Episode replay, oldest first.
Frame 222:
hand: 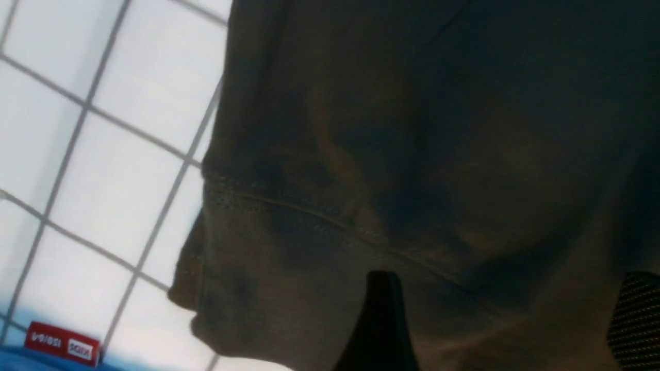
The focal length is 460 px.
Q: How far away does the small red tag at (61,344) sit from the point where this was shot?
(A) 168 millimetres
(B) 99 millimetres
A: A
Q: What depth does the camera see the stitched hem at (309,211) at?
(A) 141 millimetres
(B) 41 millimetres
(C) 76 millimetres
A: A
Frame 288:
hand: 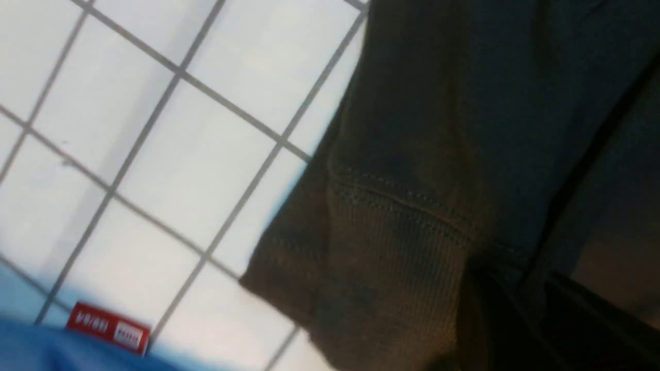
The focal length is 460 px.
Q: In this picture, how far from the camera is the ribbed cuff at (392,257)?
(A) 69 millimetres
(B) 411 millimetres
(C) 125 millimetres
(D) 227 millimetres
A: C
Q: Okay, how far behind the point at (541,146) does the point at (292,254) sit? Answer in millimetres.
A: 22 millimetres
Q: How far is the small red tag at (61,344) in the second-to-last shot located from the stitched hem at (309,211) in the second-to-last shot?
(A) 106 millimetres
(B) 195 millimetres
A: A
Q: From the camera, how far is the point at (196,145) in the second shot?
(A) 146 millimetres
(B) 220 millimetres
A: A
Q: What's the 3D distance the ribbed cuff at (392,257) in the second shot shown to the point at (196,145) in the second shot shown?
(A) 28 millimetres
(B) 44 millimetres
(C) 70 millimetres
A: C
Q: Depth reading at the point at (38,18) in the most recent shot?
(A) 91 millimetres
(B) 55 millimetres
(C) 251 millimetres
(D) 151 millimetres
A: D
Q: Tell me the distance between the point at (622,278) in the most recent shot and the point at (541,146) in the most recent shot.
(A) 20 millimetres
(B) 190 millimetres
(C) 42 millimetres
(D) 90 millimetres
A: C
